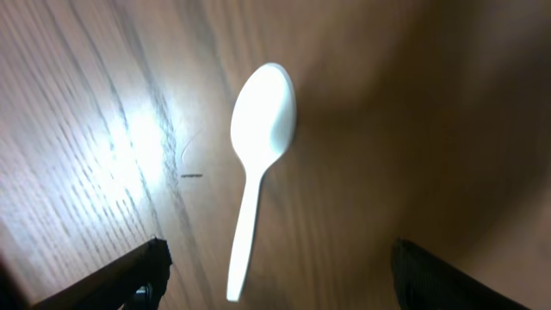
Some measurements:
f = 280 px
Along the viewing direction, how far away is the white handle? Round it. Its depth is about 8 inches.
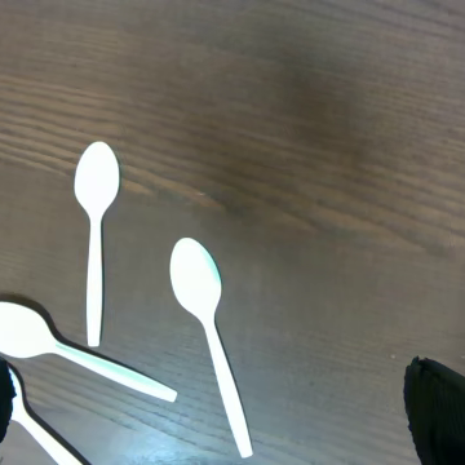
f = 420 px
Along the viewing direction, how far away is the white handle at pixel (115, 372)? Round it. Its depth is about 13 inches.
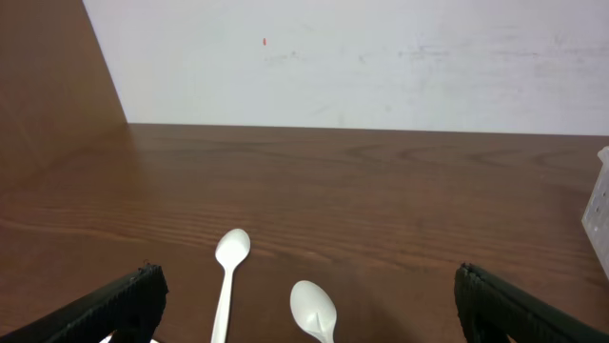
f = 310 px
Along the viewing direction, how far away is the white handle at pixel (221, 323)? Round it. Its depth is about 11 inches.
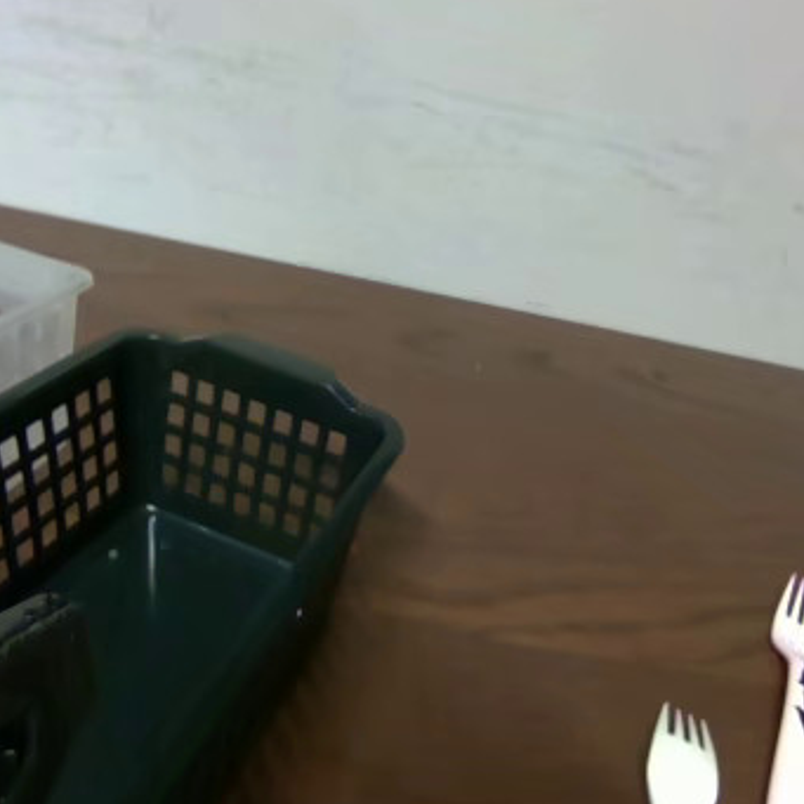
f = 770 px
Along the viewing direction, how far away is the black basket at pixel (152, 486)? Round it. Its depth is about 13 inches.
